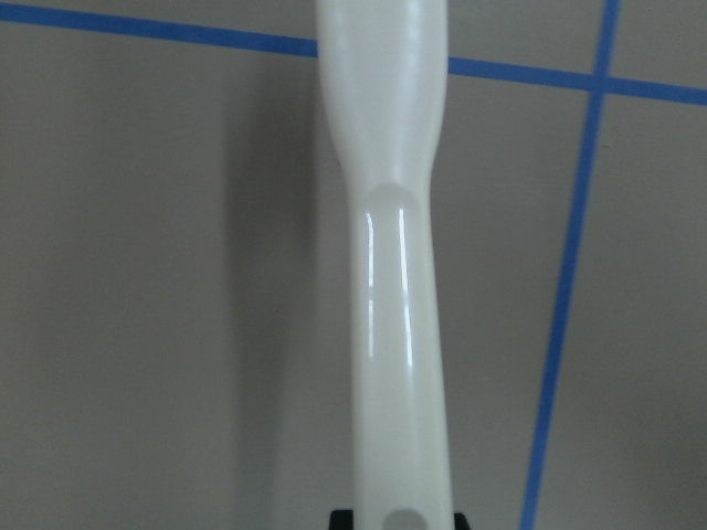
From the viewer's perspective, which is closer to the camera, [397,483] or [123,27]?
[397,483]

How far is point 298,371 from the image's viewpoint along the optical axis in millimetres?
329

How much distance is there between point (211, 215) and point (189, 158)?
37mm

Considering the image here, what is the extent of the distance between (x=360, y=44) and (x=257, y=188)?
192 mm

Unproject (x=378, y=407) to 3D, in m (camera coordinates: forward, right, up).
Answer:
(0.122, 0.006, -0.034)

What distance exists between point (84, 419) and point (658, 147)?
0.407 meters

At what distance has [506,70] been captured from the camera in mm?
318

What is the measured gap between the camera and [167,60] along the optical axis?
0.304 meters

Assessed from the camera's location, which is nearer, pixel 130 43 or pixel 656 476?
pixel 130 43

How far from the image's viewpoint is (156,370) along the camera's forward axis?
1.057 feet

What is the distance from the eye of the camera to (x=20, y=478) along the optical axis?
324 mm

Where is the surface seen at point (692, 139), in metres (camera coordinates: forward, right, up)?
(0.331, 0.219, 0.080)

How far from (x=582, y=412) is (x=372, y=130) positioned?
29.4 centimetres

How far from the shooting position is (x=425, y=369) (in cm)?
12.7

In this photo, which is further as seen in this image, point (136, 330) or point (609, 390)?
point (609, 390)

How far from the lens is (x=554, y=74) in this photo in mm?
320

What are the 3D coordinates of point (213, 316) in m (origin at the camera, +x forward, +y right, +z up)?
(0.321, -0.089, -0.033)

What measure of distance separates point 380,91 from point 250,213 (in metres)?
0.197

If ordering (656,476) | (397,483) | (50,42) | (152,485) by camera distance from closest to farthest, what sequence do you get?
(397,483)
(50,42)
(152,485)
(656,476)

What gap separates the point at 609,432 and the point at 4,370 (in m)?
0.395

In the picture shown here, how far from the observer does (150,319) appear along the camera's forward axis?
319mm

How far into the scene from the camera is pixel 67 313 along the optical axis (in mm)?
314

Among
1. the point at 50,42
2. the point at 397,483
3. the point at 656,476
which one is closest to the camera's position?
the point at 397,483
